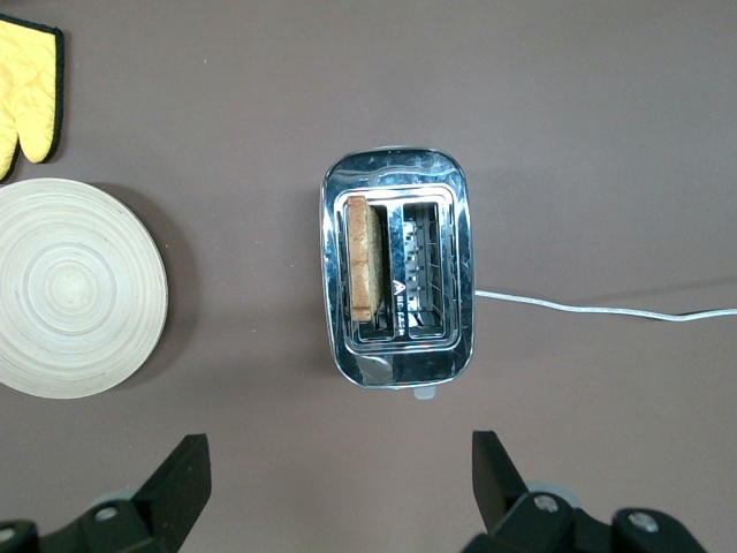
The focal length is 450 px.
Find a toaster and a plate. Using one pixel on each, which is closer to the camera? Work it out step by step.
Toaster: pixel (395, 219), depth ≈ 45.1 cm
Plate: pixel (83, 277), depth ≈ 62.5 cm
Compare the depths: 45.1 < 62.5
Closer: toaster
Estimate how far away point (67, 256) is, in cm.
62.0
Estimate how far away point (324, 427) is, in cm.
65.6
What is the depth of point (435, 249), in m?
0.475
